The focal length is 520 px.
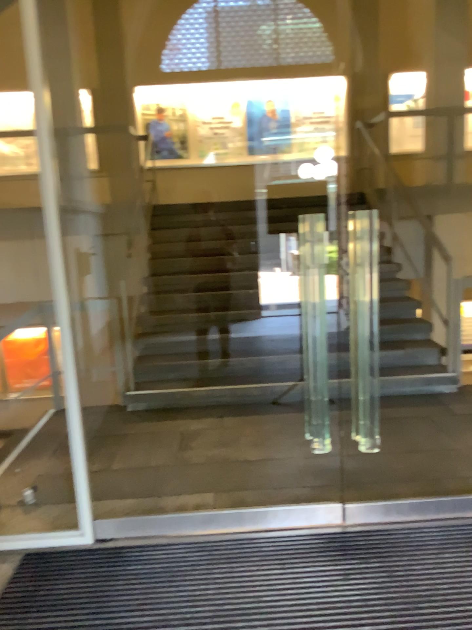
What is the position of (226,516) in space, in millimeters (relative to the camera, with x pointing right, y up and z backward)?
(-44, -1037, -2572)

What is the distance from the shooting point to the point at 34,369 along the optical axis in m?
4.35

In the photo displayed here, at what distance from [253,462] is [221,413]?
3.02 feet

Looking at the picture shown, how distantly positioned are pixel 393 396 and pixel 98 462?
2.42m

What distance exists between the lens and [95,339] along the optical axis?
4410mm

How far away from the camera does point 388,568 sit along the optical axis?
2.27m

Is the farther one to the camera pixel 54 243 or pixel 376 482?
pixel 376 482

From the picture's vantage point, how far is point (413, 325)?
15.7 ft

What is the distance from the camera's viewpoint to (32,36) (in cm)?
216

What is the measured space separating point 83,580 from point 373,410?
2.52 meters

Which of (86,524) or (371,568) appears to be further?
(86,524)

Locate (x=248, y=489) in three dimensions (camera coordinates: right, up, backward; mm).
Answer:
(75, -1026, -2922)

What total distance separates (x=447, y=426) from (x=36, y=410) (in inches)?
126

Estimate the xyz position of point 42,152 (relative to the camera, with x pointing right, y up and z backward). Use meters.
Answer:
(-0.84, 0.68, -2.25)

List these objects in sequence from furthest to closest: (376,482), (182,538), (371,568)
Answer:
(376,482), (182,538), (371,568)

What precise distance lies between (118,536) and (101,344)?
85.2 inches

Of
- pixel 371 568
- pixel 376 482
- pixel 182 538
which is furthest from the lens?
pixel 376 482

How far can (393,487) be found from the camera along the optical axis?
2.87 m

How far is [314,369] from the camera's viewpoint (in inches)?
98.6

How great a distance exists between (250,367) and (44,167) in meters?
2.82

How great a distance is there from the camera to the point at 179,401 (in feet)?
14.1

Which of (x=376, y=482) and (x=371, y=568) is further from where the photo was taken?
(x=376, y=482)

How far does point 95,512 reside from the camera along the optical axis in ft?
8.76
